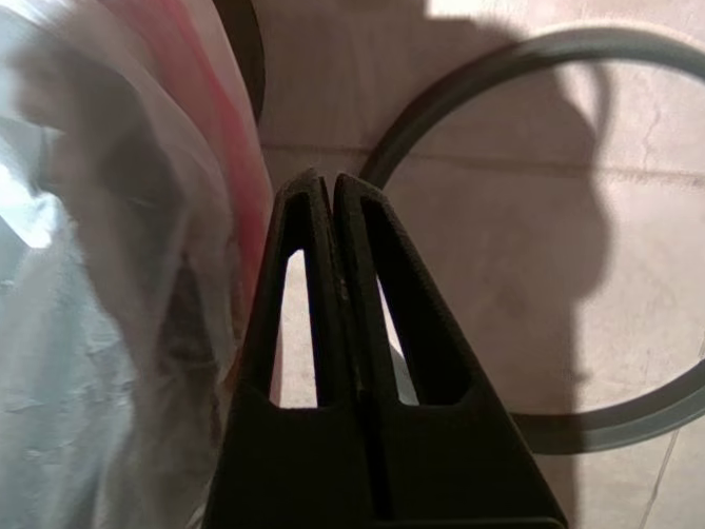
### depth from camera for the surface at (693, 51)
36.5 centimetres.

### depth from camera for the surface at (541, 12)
35.6 centimetres.

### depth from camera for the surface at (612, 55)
36.3 centimetres.

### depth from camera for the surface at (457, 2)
35.3 centimetres.

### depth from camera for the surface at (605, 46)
35.9 centimetres.

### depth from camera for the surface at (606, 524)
49.7 centimetres.

